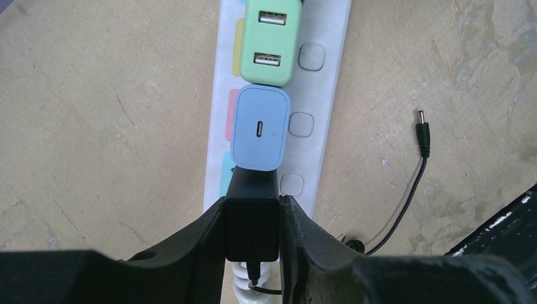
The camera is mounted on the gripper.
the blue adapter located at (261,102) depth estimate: 13.6 cm
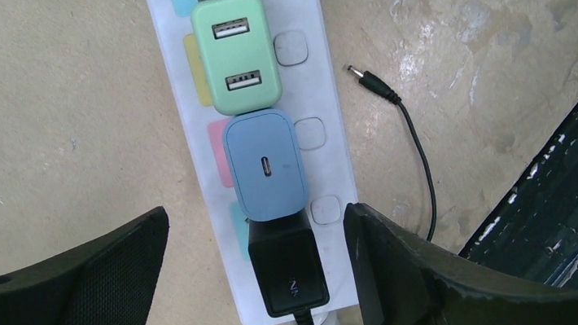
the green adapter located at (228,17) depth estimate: 11.9 cm
